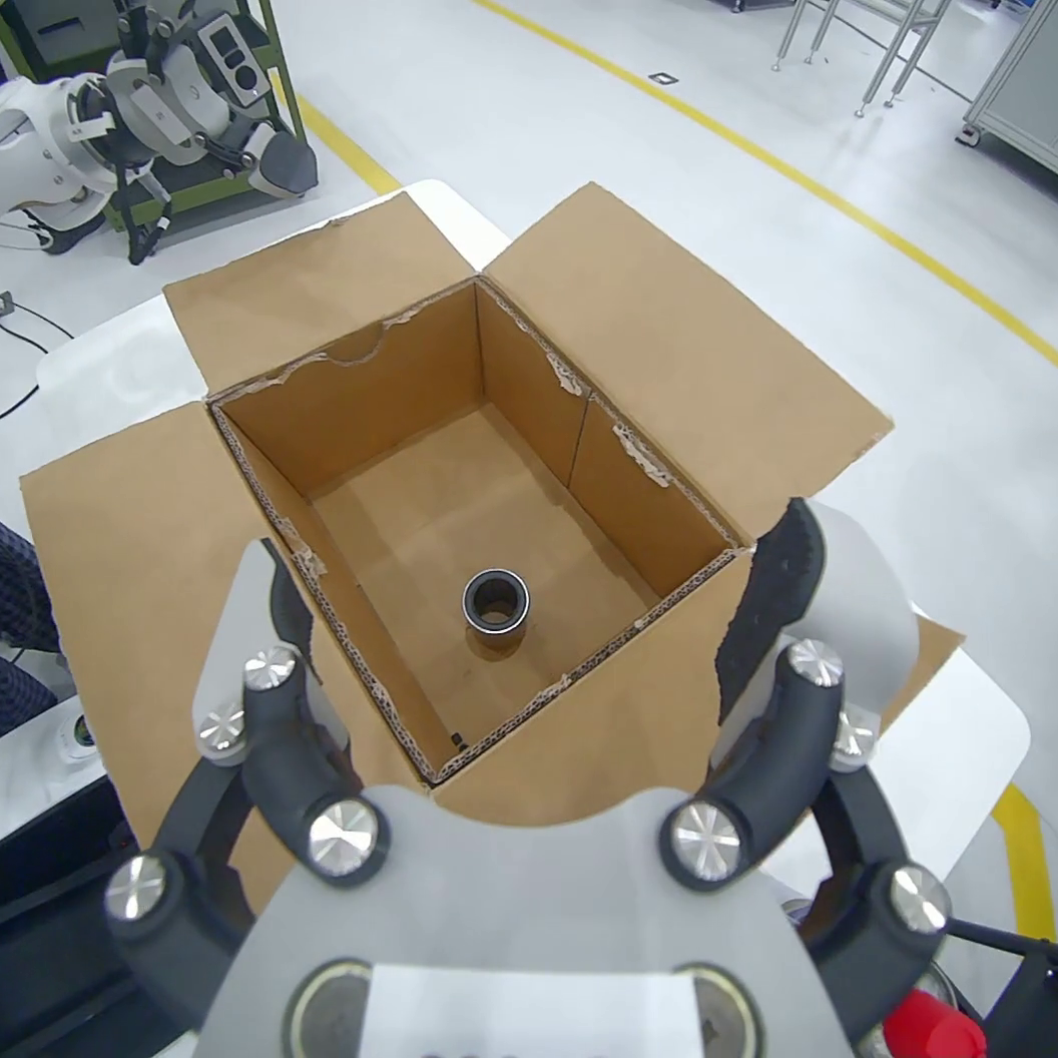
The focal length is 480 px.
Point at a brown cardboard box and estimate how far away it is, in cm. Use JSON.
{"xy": [585, 417], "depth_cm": 37.3}
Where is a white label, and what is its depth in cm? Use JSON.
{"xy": [421, 1012], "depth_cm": 4.2}
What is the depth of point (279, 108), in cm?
145.0
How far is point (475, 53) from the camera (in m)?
2.178
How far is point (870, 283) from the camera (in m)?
1.626
